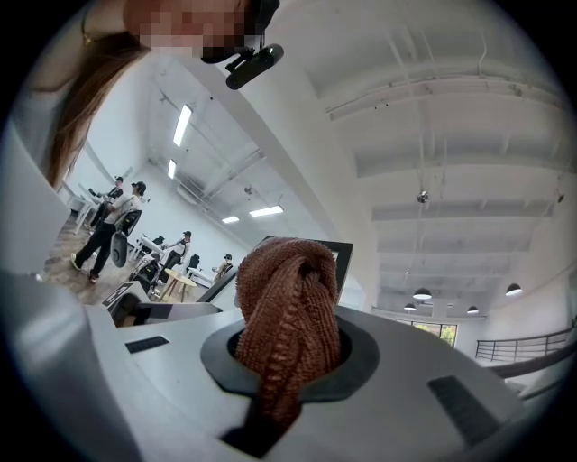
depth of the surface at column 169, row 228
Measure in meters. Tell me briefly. 4.91 metres, roughly.
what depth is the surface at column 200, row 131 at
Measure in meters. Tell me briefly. 2.65 metres or so.
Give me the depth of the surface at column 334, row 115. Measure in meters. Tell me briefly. Close to 1.66 metres.
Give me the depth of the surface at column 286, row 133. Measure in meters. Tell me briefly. Roughly 1.05 metres from the viewpoint.
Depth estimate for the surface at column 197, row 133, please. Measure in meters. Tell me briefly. 2.73 metres or so.
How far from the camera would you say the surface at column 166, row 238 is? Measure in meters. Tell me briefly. It's about 4.79 metres away.
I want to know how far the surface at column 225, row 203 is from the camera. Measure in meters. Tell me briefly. It's about 5.83 metres away.
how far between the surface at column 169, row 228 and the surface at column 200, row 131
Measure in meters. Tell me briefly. Around 4.54 metres, point to point.
